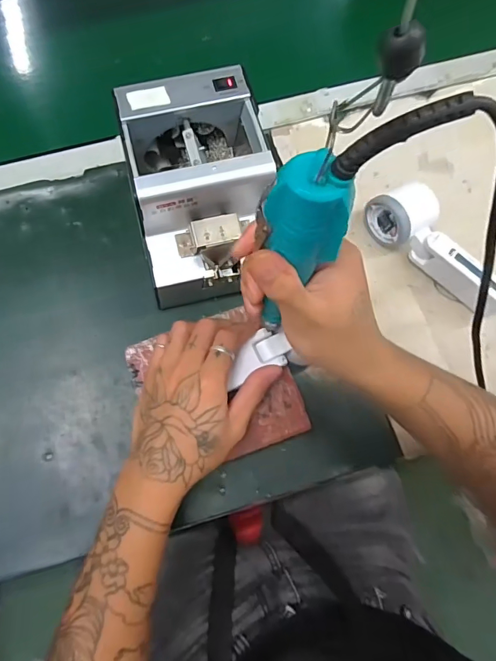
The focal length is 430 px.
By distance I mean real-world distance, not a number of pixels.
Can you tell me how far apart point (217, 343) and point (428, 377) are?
0.514 feet

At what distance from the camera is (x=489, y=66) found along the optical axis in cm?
61.0

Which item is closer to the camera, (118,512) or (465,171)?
(118,512)

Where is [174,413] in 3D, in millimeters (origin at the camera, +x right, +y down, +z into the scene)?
(-64, 64, 348)

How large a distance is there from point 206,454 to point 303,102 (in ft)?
1.50

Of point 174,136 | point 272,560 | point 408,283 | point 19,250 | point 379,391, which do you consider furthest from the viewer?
point 272,560

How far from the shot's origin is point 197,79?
0.37 metres

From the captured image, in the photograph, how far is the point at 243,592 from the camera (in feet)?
1.82

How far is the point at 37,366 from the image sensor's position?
432 millimetres

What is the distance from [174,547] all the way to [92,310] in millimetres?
336

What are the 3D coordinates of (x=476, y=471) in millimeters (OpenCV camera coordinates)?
(160, 99, 363)

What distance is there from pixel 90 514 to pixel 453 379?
0.34 m

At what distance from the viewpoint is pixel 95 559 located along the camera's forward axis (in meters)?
0.34

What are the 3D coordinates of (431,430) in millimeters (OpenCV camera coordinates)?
(128, 69, 353)

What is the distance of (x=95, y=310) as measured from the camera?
0.45 m

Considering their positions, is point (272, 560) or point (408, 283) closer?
point (408, 283)

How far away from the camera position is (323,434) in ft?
1.50

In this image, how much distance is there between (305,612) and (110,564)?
0.27m

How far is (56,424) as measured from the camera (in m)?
0.42

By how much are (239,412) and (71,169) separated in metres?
0.35

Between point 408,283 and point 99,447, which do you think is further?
point 408,283

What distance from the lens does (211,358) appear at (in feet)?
1.18

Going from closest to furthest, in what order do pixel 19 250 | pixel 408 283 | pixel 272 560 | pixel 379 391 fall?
pixel 379 391
pixel 19 250
pixel 408 283
pixel 272 560
